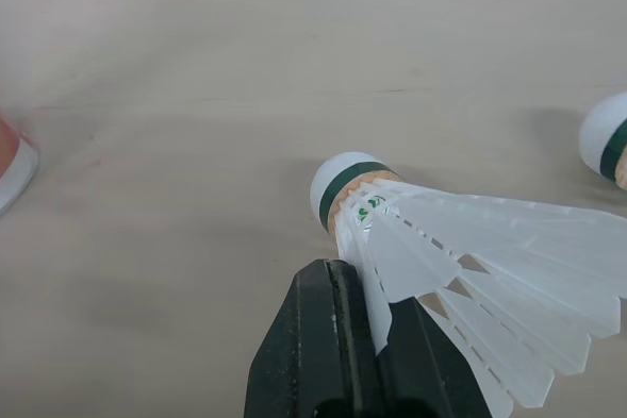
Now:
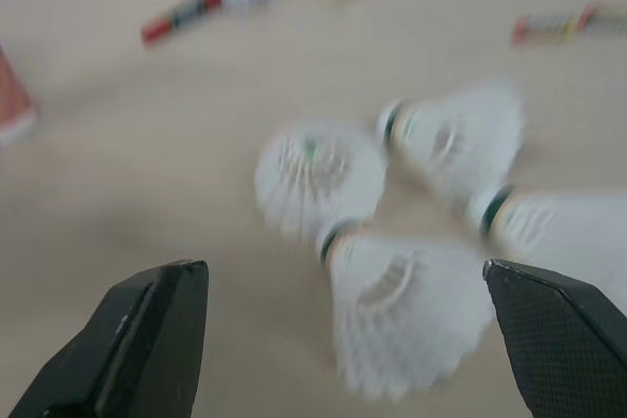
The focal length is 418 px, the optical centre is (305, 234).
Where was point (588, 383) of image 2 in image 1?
on the gripper
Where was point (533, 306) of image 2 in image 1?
on the gripper
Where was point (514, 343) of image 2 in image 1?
on the gripper
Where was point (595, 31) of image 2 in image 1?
out of view
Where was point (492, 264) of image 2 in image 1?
on the gripper
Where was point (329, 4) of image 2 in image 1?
out of view
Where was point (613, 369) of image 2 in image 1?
on the gripper
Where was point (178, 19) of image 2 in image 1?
out of view
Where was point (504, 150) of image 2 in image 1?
out of view
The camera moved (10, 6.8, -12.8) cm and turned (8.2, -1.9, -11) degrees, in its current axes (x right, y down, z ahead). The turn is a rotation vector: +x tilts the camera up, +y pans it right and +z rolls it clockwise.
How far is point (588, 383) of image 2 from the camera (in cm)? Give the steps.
Same point in image 1: it moves with the camera, so can't triangulate
Estimated depth: about 6.5 cm
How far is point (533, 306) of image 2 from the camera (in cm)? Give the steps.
Same point in image 1: it moves with the camera, so can't triangulate
Estimated depth: about 8.1 cm
